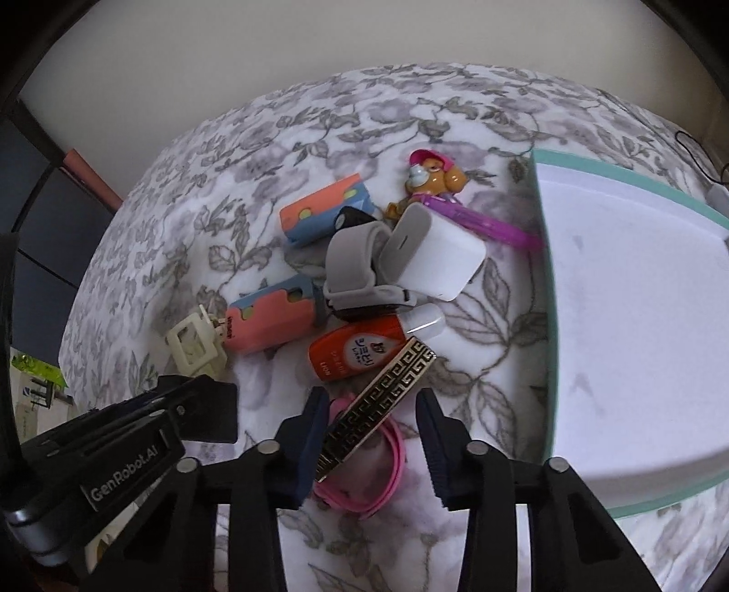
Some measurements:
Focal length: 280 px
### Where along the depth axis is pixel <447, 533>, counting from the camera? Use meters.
0.113 meters

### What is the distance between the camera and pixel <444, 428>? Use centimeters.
8.6 centimeters

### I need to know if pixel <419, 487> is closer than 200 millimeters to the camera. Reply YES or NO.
YES

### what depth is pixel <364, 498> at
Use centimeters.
13.1 centimeters

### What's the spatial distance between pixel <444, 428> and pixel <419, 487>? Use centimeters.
6.6 centimeters

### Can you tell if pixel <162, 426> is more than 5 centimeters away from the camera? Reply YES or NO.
YES

